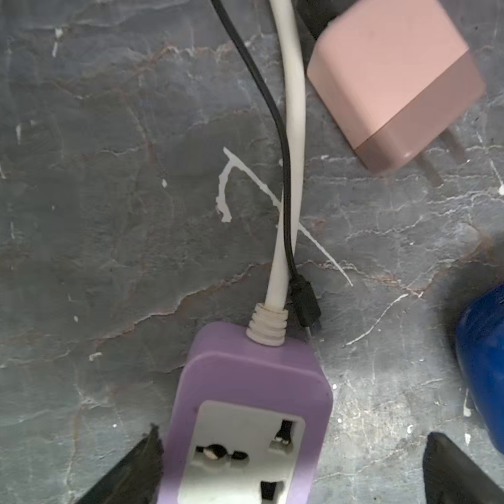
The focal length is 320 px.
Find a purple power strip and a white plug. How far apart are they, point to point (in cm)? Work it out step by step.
Purple power strip: pixel (235, 370), depth ≈ 9.8 cm
White plug: pixel (242, 457), depth ≈ 10.2 cm
Difference in the image plane ≈ 2.7 cm
Depth difference = 10.2 - 9.8 = 0.4 cm
Total distance = √(difference in the image plane² + depth difference²) = √(2.7² + 0.4²) = 2.7 cm
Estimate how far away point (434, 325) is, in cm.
14.1
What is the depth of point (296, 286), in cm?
12.4
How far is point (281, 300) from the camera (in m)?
0.119
